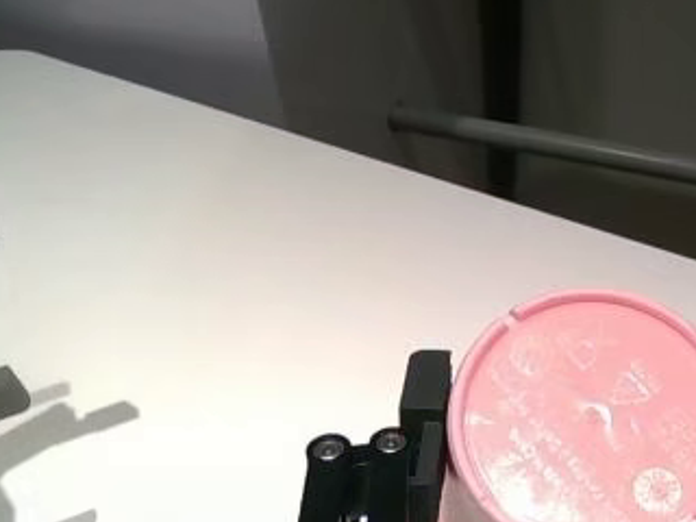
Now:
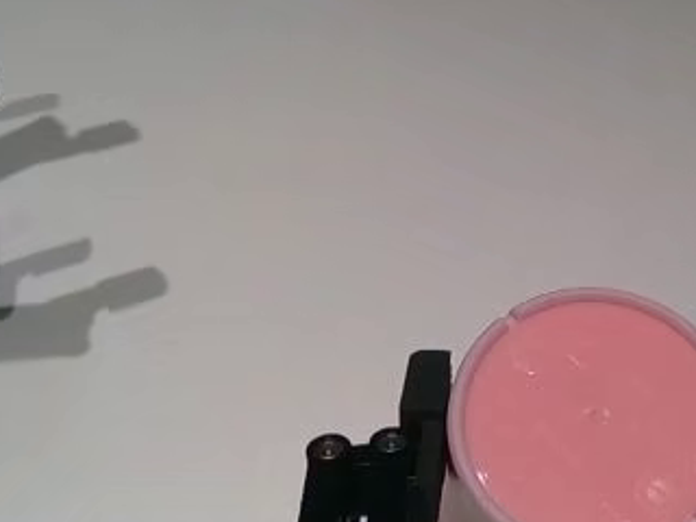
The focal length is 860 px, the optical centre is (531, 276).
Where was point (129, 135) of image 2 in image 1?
[129, 414]
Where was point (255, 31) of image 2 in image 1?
[234, 314]
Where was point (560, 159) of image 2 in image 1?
hidden
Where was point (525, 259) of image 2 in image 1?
hidden
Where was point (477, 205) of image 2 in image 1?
hidden
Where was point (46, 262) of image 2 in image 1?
out of view
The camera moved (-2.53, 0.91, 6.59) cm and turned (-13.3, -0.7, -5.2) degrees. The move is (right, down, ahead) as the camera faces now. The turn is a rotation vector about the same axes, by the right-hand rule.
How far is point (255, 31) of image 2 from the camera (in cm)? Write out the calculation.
Match in image 1: (234, 314)
Lens distortion: small
Corrected for the turn = (234, 314) rotated by (13.3, 0.7, 5.2) degrees = (247, 86)
Parallax in y = 86 - 31 = 55 px
Pixels from centre = 86 - 276 = -190 px
Depth = (focal length * move down - pixels from centre * move ahead) / parallax = (860 * 0.91 - (-190) * 6.59) / 55 = (782.6 - (-1252.1)) / 55 = 2034.7 / 55 = 37.0 cm
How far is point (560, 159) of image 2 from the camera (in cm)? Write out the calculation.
Match in image 1: hidden, so can't triangulate
Estimated depth: about 33.2 cm
